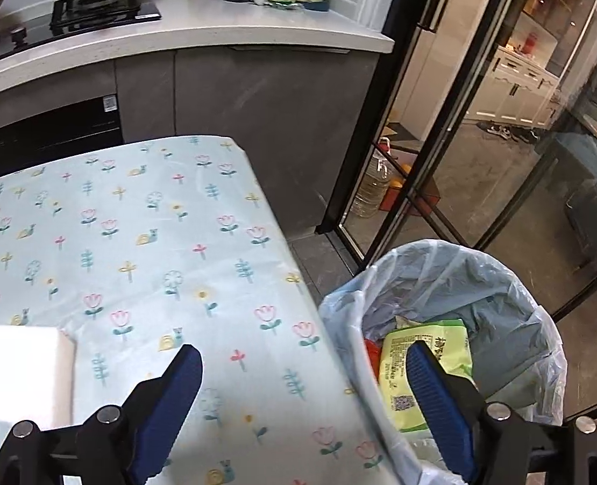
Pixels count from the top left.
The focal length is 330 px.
Identify whichever of the point at <511, 181> and the point at <101, 89> lies farther from the camera.
[A] the point at <101, 89>
[B] the point at <511, 181>
B

the depth at the point at <118, 120>?
[A] 182.2 cm
[B] 103.1 cm
[C] 58.4 cm
C

Given the point at <387, 433> and the point at <364, 33>, return the one farther from the camera.
[A] the point at <387, 433>
[B] the point at <364, 33>
B

What's the distance from my viewpoint to the point at <58, 42>?
[A] 42.7 cm
[B] 27.7 cm
A

For this image, determine the depth of the point at <134, 352>.
[A] 42.2 cm
[B] 9.6 cm
[C] 4.6 cm
[D] 20.1 cm
D

